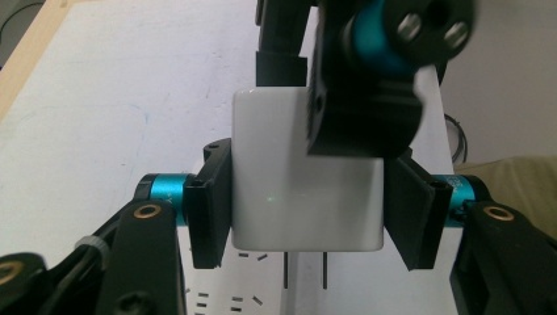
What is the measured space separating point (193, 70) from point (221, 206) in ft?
0.959

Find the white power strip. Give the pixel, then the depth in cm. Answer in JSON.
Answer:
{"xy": [223, 298], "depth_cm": 19.8}

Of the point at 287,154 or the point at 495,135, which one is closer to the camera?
the point at 287,154

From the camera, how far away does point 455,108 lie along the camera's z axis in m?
0.939

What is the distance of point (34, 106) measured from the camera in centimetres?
35.2

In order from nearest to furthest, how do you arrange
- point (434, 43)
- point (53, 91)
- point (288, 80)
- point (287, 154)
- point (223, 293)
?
point (434, 43) → point (287, 154) → point (288, 80) → point (223, 293) → point (53, 91)

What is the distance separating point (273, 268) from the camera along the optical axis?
20.2cm

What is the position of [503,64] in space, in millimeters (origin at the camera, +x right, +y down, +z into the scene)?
(780, -322, 980)

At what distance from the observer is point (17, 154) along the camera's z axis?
32.3 cm

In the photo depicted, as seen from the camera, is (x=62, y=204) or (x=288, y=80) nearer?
(x=288, y=80)

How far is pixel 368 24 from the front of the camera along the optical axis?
6.7cm

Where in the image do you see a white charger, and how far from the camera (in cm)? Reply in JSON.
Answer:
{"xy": [296, 190], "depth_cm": 8.6}

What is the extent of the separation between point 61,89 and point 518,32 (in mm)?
1379

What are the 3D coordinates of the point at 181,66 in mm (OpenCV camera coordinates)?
(-116, -110, 342)

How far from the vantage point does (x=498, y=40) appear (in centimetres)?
102.7

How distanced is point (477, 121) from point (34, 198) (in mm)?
1094

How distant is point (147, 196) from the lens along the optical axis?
8.2 cm

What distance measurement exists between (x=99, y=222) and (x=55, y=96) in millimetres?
194

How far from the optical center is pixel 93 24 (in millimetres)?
404
